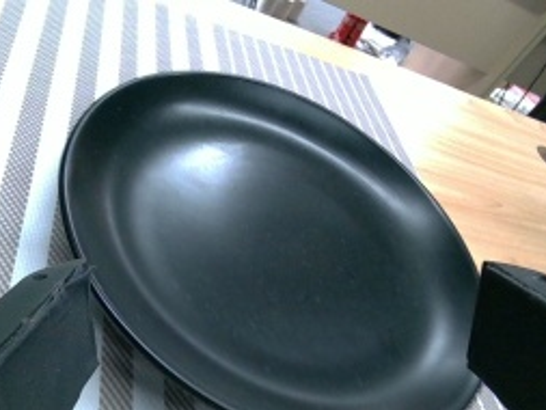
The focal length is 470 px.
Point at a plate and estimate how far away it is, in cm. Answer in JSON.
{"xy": [270, 244], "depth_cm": 23.2}
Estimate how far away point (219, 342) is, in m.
0.186
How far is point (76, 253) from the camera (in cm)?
15.5
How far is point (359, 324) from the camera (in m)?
0.220
